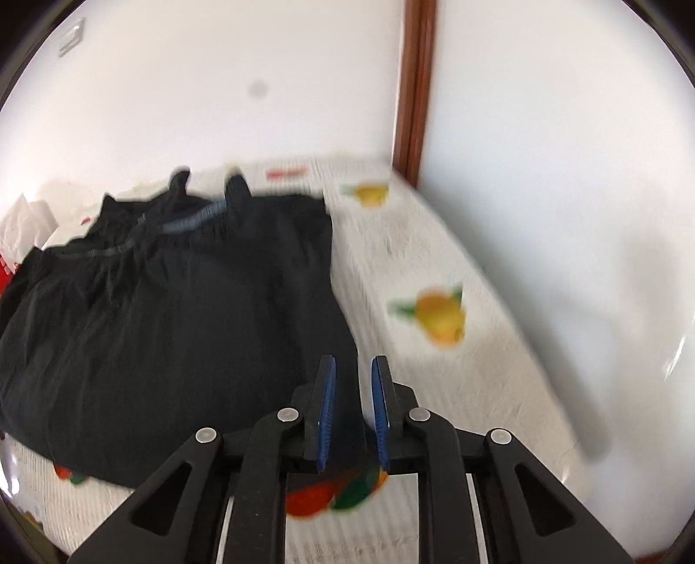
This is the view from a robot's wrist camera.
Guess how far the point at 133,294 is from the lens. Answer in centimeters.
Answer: 20.8
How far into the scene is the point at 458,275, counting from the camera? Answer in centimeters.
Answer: 28.1
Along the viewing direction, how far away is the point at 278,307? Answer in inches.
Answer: 8.7
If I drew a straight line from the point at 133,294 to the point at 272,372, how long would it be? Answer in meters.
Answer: 0.183
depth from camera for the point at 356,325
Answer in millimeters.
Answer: 230
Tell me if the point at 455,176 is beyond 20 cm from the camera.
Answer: Yes
